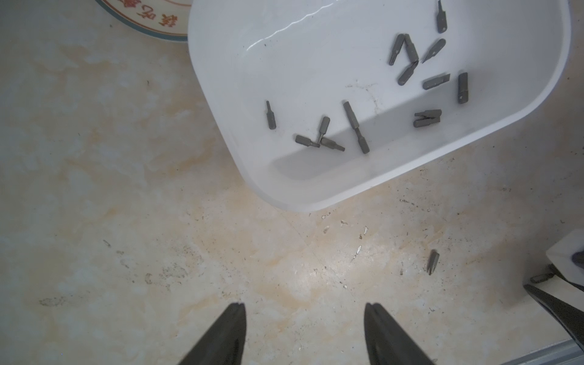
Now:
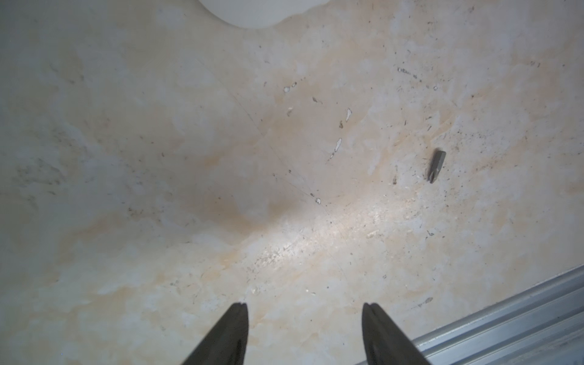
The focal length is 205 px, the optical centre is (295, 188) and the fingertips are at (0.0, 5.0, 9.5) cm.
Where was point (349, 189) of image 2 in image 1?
[368, 278]
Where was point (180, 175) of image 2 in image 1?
[254, 271]
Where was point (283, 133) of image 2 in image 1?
[321, 243]
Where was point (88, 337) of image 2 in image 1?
out of view
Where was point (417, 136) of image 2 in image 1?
[417, 242]
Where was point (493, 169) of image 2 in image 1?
[480, 263]
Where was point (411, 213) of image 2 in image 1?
[415, 295]
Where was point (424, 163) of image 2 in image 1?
[423, 260]
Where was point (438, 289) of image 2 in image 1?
[441, 352]
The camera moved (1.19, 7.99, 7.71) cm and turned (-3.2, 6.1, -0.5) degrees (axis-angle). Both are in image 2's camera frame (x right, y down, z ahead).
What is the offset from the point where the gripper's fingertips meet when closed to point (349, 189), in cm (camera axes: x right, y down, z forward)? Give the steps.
In image 1: (368, 278)
Lens distortion: small, but non-square pixels can throw off triangulation
Depth: about 15.9 cm
Right of the camera = (x - centre x) * depth / focal length = (349 - 295) * 15.9 / 205 = 4.2 cm
Down from the camera = (y - centre y) * depth / focal length = (189 - 188) * 15.9 / 205 = 0.1 cm
From the fingertips = (right, down, depth) - fingertips = (4.2, 0.1, 15.9) - (0.0, 5.0, 9.5) = (4.2, -4.9, 6.4) cm
Would the fingertips close on that exact spot? no
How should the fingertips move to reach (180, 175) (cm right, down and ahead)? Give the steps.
In image 1: (254, 271)
Lens distortion: small, but non-square pixels can throw off triangulation
Depth: about 14.4 cm
Right of the camera = (x - centre x) * depth / focal length = (180 - 295) * 14.4 / 205 = -8.1 cm
Down from the camera = (y - centre y) * depth / focal length = (175 - 188) * 14.4 / 205 = -0.9 cm
From the fingertips = (right, down, depth) - fingertips = (-8.1, -0.9, 14.4) - (0.0, 5.0, 9.5) = (-8.1, -5.9, 4.9) cm
Would the fingertips close on that exact spot? no
